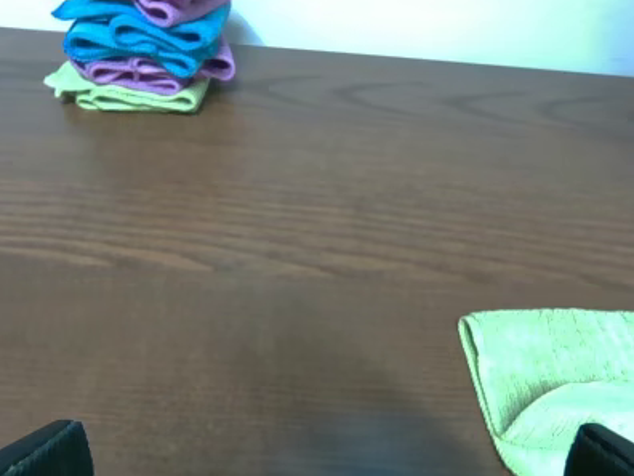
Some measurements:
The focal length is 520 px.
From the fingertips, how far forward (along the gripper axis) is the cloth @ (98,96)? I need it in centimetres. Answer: about 38.3 cm
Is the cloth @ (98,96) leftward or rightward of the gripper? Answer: left
